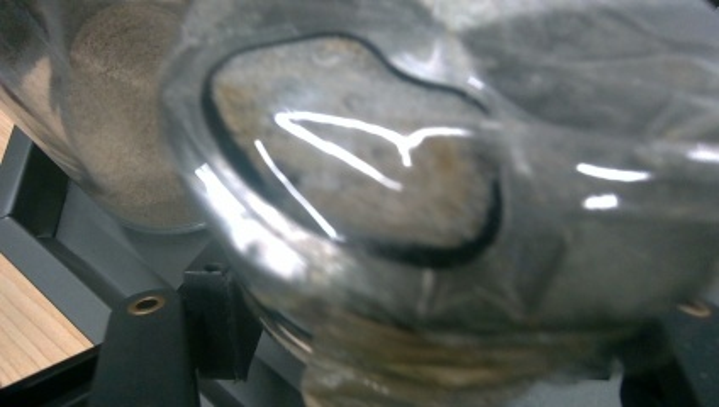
Operator: How big is the depth gap between the spot at pixel 56,329 and the spot at pixel 82,228? Roughly is fine.
Robot: 88 mm
Operator: Compared with the spot at pixel 26,306, is the spot at pixel 53,285 closer to the camera? True or false?
Robot: true
Operator: Give me the range from the camera to the spot at pixel 27,263. Roughly is fine.
Robot: 123 mm
Operator: Say how far the spot at pixel 51,263 is from the spot at pixel 82,228. Roughly is fine.
Robot: 19 mm
Operator: Depth to the spot at pixel 51,263, please. Roughly is fine.
Robot: 124 mm
